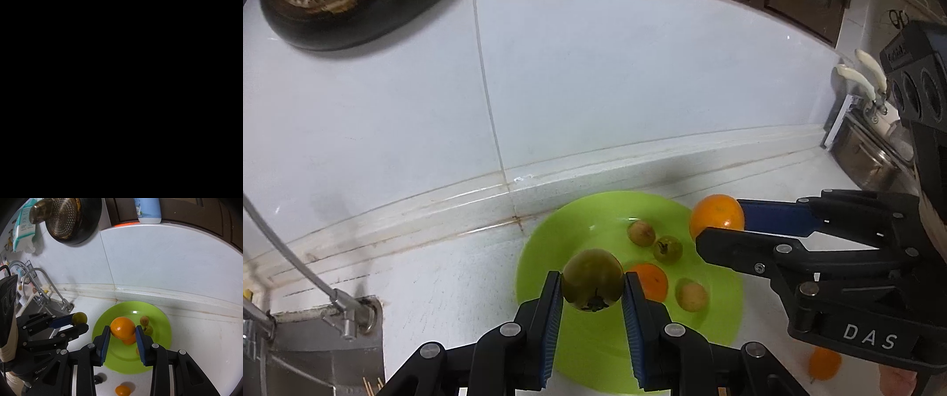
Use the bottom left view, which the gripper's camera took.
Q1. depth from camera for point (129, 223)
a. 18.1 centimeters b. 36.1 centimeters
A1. a

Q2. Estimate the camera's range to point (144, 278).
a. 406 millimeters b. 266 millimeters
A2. b

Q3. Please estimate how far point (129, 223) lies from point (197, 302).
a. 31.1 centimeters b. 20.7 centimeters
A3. a

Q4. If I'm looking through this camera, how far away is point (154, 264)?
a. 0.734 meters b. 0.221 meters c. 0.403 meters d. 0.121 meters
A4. b

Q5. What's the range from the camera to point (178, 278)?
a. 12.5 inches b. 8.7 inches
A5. b

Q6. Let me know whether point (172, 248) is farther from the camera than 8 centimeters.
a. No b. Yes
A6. b

